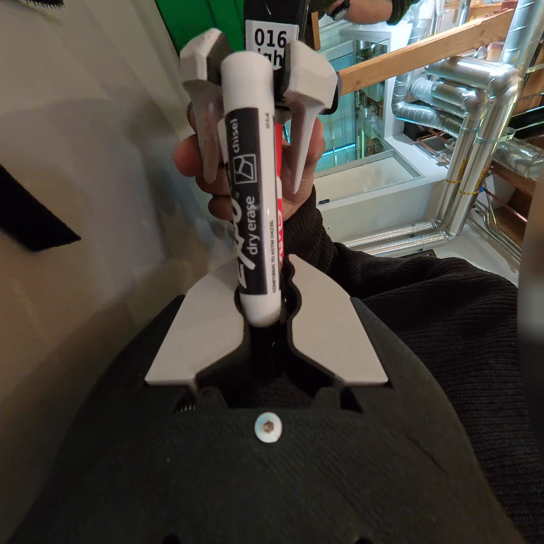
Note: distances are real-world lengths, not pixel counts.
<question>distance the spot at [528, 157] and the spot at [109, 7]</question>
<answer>roughly 2940 mm</answer>
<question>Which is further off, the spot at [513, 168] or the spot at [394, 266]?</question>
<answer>the spot at [513, 168]</answer>
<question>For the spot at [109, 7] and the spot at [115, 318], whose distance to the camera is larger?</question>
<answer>the spot at [109, 7]</answer>
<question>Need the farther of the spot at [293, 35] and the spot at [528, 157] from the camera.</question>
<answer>the spot at [528, 157]</answer>
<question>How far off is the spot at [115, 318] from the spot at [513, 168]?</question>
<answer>roughly 3093 mm</answer>
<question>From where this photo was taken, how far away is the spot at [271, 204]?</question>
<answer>roughly 86 mm</answer>
